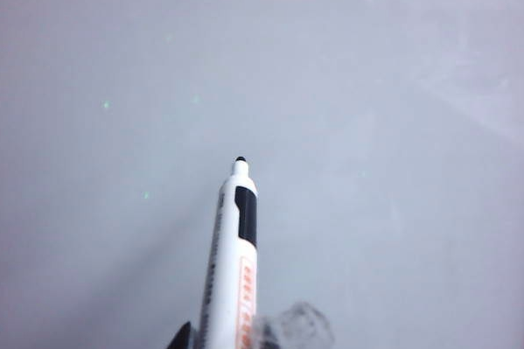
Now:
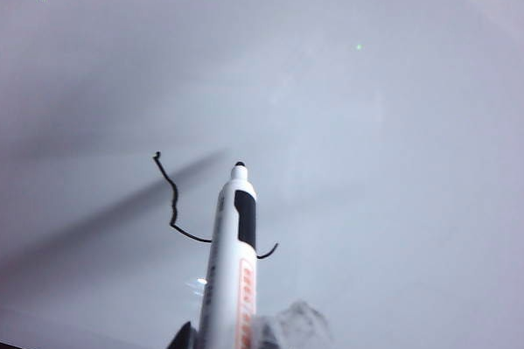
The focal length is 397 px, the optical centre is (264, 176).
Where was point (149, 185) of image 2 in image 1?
hidden
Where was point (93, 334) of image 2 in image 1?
out of view
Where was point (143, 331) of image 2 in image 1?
out of view
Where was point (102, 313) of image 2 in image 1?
out of view
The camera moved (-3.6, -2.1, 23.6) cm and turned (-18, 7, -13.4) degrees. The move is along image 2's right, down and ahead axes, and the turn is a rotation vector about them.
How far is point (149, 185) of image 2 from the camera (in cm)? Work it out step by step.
Same point in image 1: hidden, so can't triangulate
Depth by eye ≈ 23.4 cm
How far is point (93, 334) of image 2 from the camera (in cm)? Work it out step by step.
Same point in image 1: out of view, so can't triangulate
Depth by eye ≈ 35.4 cm
